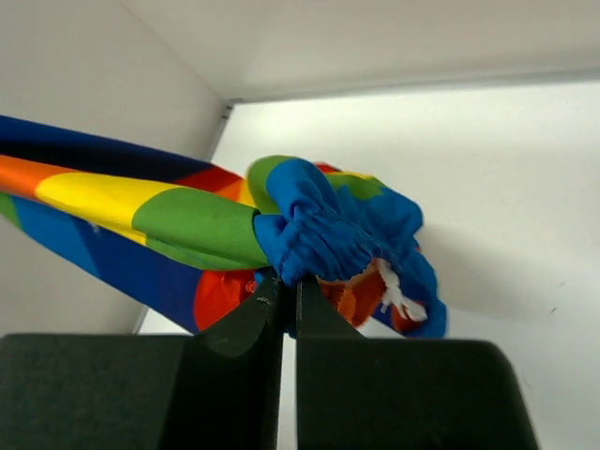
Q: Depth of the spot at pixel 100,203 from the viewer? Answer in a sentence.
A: The spot at pixel 100,203 sits 17.3 centimeters from the camera.
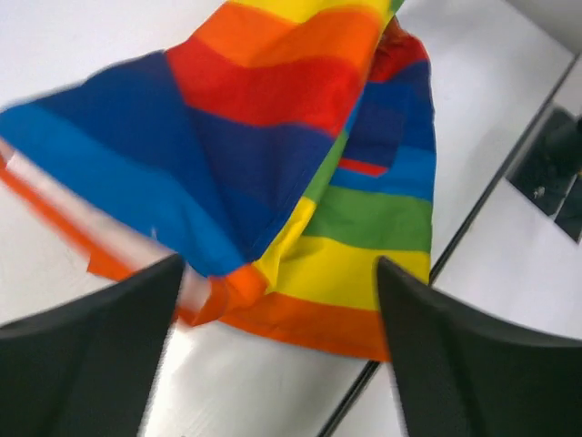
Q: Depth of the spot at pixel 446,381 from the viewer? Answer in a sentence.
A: The spot at pixel 446,381 sits 8.1 centimeters from the camera.
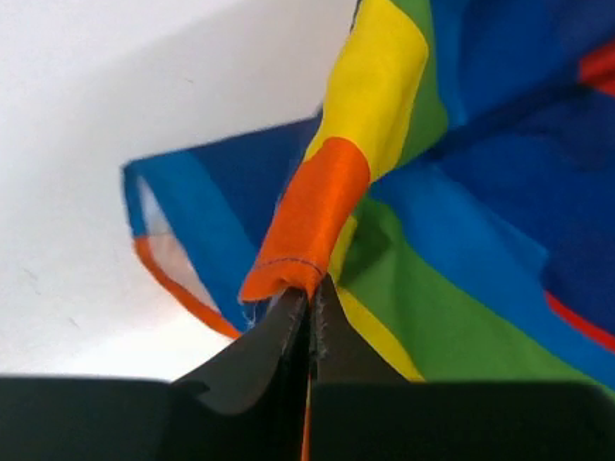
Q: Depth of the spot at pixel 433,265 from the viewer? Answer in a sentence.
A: The spot at pixel 433,265 sits 38.1 centimeters from the camera.
